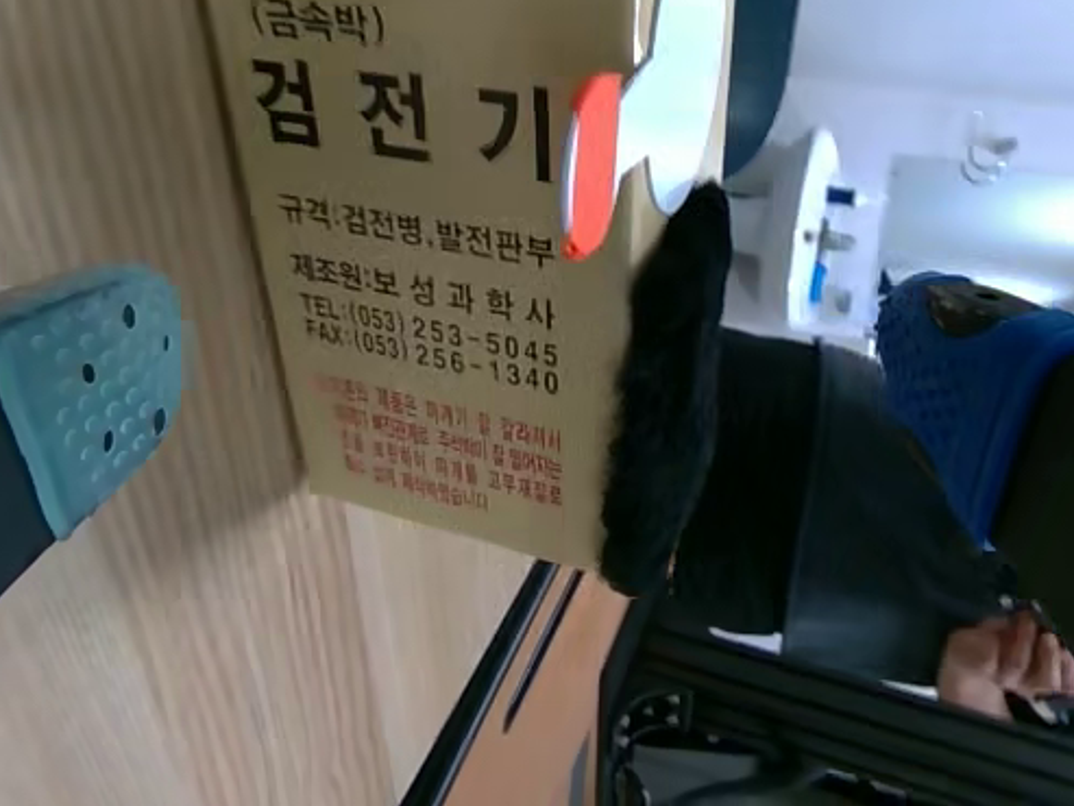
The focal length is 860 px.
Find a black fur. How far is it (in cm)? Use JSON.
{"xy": [669, 373], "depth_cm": 19.4}
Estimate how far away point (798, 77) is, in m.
2.712
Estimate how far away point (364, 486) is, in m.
0.246
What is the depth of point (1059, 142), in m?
2.479
